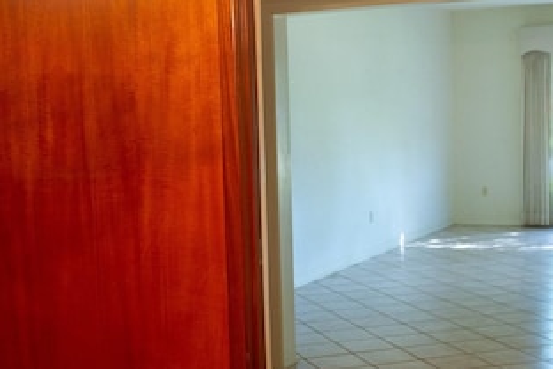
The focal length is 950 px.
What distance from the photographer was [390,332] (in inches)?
244

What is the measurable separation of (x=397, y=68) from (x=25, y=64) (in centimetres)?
689

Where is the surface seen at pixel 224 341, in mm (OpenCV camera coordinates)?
(-191, 570, 3422)

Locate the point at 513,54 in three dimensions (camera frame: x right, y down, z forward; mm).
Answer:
(2800, -1542, 11390)

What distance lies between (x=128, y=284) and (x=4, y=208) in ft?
2.10

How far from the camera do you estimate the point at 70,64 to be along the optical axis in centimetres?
359

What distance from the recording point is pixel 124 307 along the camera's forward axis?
11.7 ft

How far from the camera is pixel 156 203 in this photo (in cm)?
348

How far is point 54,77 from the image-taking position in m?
3.62

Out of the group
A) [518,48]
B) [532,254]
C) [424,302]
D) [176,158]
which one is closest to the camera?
[176,158]

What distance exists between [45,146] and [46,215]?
10.7 inches

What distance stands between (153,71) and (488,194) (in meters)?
8.79

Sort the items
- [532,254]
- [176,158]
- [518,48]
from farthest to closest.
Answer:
[518,48] → [532,254] → [176,158]

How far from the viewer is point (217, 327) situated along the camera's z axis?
3.43 m

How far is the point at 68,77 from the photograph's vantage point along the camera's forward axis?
360 centimetres

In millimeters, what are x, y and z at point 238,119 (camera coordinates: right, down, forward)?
(-134, -226, 3322)

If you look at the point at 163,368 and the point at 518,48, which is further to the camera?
the point at 518,48

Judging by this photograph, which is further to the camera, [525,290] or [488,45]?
[488,45]

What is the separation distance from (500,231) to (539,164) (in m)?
0.91

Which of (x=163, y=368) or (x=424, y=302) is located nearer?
(x=163, y=368)

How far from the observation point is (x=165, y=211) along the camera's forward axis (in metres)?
3.47

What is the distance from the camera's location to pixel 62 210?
3.66 meters

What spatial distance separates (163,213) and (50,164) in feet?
1.77
